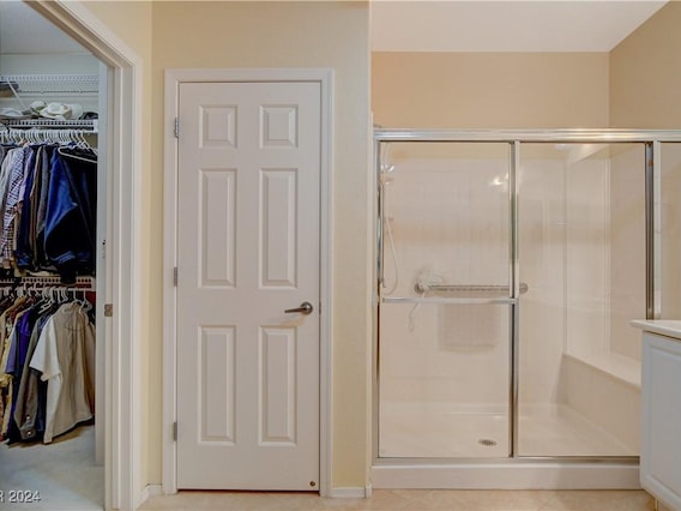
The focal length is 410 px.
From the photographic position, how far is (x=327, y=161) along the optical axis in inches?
80.4

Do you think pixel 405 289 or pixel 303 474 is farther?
pixel 405 289

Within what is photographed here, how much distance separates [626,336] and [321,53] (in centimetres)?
253

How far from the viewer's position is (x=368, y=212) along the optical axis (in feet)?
6.74

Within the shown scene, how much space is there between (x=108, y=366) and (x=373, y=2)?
2478mm

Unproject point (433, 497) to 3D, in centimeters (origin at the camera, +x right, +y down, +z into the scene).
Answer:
(47, 123, 204)

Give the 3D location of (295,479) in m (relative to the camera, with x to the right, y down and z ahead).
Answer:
(-0.22, 1.13, 2.06)

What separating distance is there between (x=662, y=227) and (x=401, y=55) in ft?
6.72

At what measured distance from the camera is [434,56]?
117 inches

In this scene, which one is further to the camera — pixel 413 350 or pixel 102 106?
pixel 413 350

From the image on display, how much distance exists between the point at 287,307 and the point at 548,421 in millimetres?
1834

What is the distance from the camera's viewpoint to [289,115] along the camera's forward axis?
2.06 metres

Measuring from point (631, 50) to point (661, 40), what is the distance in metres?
0.30

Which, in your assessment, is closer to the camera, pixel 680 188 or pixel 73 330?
pixel 680 188

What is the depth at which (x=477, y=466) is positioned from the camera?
212 centimetres

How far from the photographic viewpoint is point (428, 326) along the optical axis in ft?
9.12

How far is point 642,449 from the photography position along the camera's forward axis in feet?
6.04

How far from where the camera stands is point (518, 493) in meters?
2.06

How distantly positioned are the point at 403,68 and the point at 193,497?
3.01m

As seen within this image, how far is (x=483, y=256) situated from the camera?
2.63 meters

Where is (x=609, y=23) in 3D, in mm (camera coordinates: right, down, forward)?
(1762, -1518, 2583)
